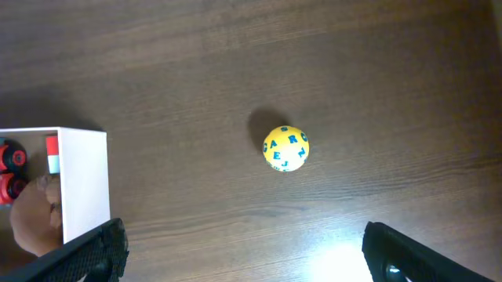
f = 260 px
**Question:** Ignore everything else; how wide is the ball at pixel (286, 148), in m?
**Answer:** ~0.063m

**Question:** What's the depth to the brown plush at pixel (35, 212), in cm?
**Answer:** ~32.2cm

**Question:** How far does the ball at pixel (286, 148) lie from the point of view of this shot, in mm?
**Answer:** ~342mm

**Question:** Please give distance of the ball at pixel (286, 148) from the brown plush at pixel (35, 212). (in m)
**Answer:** ~0.334m

